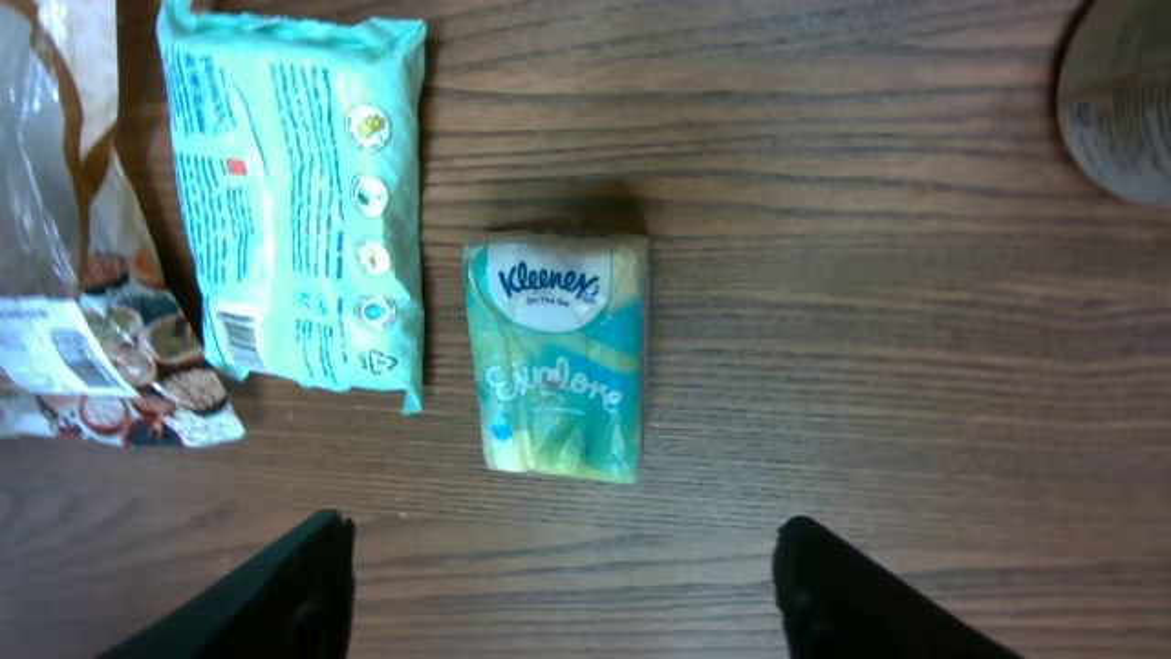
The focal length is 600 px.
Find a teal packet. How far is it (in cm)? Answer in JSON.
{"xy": [290, 88], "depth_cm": 16.1}
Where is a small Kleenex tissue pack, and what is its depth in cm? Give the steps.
Position in the image: (558, 286)
Endpoints: (474, 356), (644, 360)
Size in pixels = sqrt((644 - 474)**2 + (360 - 356)**2) = 170 px
Physical size ~ 5.1 cm
Depth = focal length * physical size / size in pixels = 600 * 5.1 / 170 = 18.0 cm
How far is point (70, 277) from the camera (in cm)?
18.5
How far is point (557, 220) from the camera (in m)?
0.189
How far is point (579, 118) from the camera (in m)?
0.178
